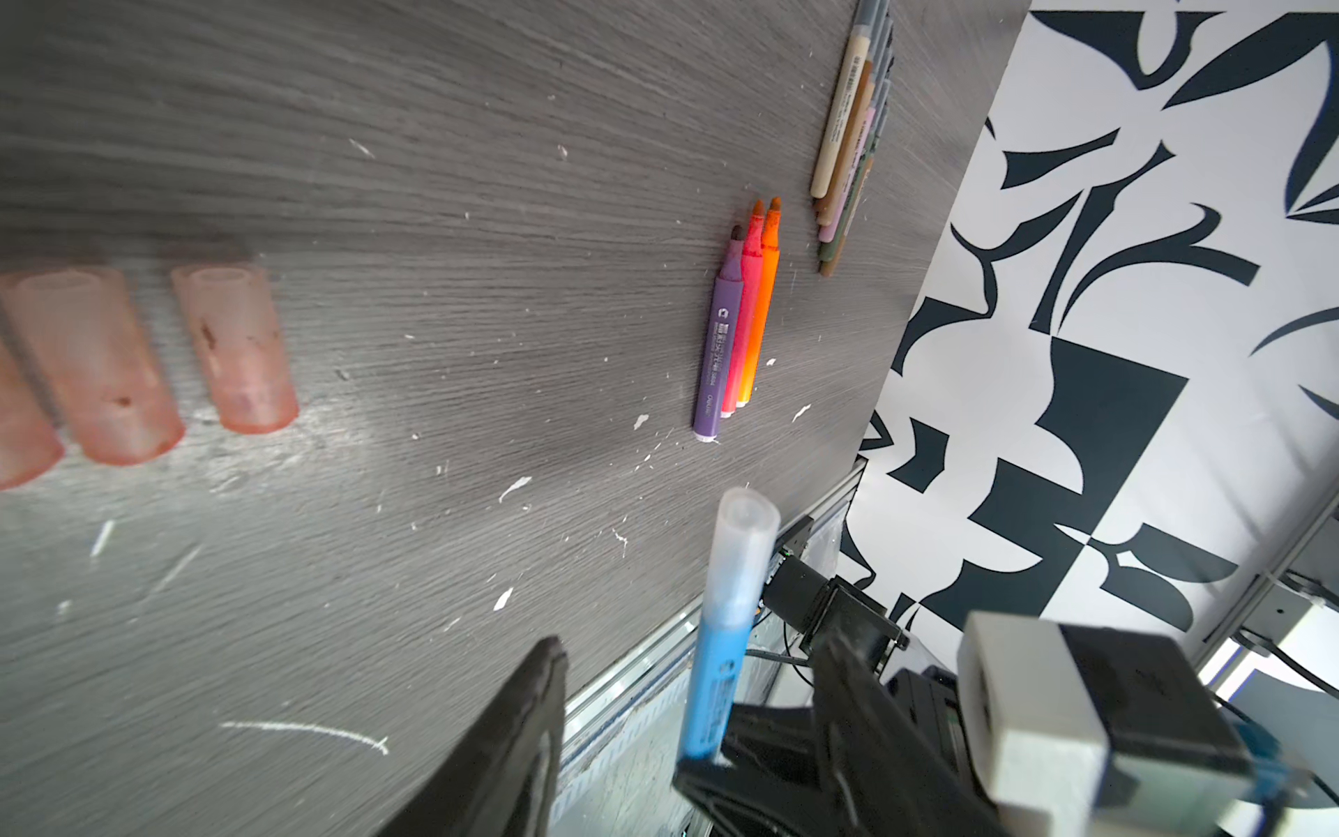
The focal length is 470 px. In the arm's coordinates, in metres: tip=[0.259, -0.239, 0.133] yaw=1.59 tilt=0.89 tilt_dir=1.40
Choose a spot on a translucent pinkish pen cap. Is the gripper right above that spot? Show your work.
Translucent pinkish pen cap: pixel (220, 291)
Spot straight below the gripper: (413, 427)
Error right in the image ~ -0.028 m
Error up in the image ~ 0.057 m
Image right, in the arm's axes = (cos(yaw), sin(yaw)) = (cos(1.59), sin(1.59)) = (-0.019, 1.000)
Image up, in the arm's axes = (-sin(yaw), cos(yaw)) = (-1.000, -0.019)
Move = error right * image right + error up * image up = -0.028 * (-0.019, 1.000) + 0.057 * (-1.000, -0.019) = (-0.056, -0.029) m
Target = tip + move = (0.259, -0.239) + (-0.056, -0.029) = (0.203, -0.268) m
Length of the move = sqrt((-0.056)**2 + (-0.029)**2) = 0.063 m
Lined up (within 0.02 m)? 0.063 >= 0.02, so no
